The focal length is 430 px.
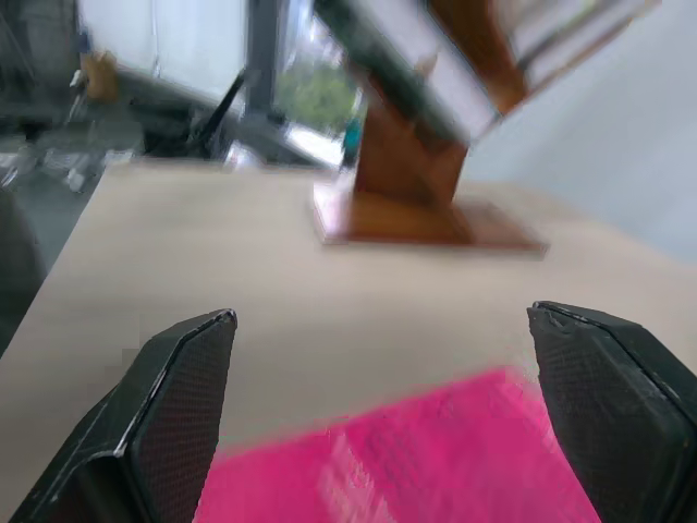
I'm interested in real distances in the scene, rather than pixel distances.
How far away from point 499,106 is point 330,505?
394 millimetres

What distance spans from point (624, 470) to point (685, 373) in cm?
1.8

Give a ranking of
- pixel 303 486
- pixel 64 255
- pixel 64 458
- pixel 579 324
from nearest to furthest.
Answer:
pixel 64 458
pixel 579 324
pixel 303 486
pixel 64 255

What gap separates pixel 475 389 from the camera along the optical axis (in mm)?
232

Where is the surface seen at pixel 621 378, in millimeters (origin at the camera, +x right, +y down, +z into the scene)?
(44, 19, 67)

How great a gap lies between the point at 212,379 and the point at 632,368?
0.075 meters

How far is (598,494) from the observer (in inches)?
2.86

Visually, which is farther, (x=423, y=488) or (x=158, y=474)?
(x=423, y=488)

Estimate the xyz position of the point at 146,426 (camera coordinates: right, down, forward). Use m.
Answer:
(-0.028, 0.024, 0.061)

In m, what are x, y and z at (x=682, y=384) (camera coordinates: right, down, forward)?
(0.050, 0.018, 0.062)

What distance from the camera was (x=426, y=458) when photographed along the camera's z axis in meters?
0.188

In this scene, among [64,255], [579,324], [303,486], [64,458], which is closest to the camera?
[64,458]

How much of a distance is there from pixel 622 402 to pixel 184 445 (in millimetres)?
71

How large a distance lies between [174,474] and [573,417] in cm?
7.2

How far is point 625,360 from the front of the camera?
7.0 centimetres

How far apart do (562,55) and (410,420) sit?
1.237 ft

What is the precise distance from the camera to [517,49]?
0.391 m

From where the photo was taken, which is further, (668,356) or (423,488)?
(423,488)

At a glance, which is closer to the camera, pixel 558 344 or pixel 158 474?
pixel 158 474

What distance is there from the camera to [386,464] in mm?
184

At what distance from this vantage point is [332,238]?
42.0cm

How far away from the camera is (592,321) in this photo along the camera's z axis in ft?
0.258

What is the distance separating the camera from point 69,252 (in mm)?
346
